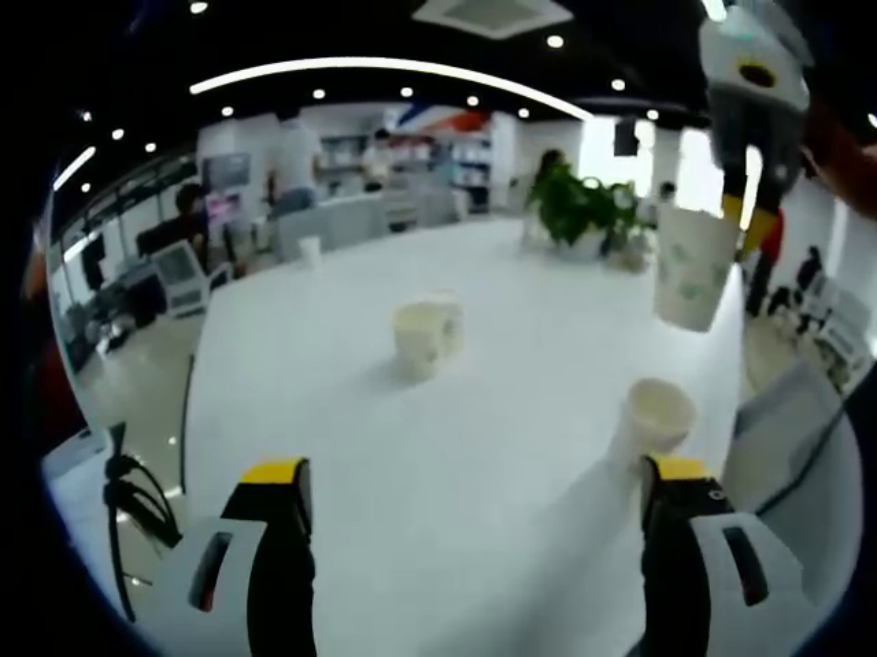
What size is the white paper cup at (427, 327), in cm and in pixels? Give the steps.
True span: about 9.8 cm
Edge pixels: (424, 300), (433, 372)
Span in the image = sqrt((433 - 424)^2 + (372 - 300)^2) = 73 px
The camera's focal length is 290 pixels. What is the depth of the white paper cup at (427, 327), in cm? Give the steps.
Depth = focal length * true span / span in the image = 290 * 9.8 / 73 = 38.9 cm
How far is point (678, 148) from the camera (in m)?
3.171
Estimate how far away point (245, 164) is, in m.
1.858
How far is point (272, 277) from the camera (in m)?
0.754
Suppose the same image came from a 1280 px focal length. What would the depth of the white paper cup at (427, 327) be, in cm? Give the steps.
Depth = focal length * true span / span in the image = 1280 * 9.8 / 73 = 171.8 cm
